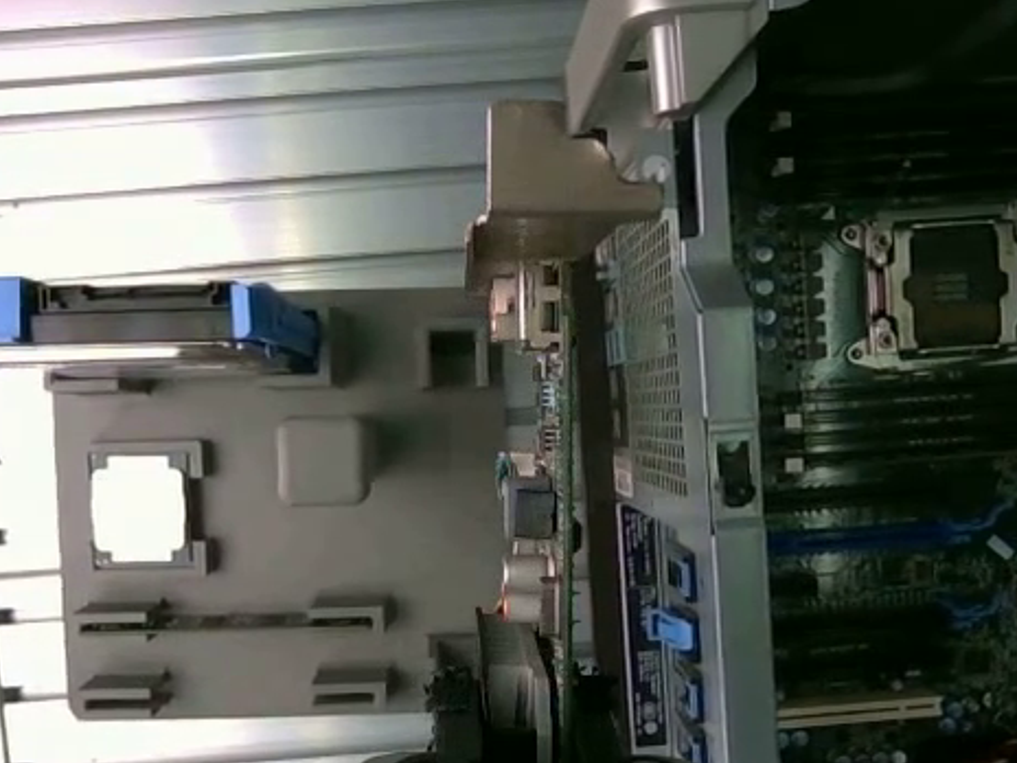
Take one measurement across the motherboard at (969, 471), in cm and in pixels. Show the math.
Real span ≈ 30.7 cm
Endpoints: (952, 93), (982, 734)
Apparent span = √((982 - 952)² + (734 - 93)²) = 642 px
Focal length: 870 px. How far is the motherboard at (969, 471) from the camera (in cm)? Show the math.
Depth = focal length × real span / apparent span = 870 × 30.7 / 642 = 41.6 cm
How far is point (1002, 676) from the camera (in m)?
0.418
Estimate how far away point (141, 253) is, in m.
0.420
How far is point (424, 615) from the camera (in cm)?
42.6
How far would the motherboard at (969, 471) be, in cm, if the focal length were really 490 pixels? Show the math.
Depth = focal length × real span / apparent span = 490 × 30.7 / 642 = 23.4 cm
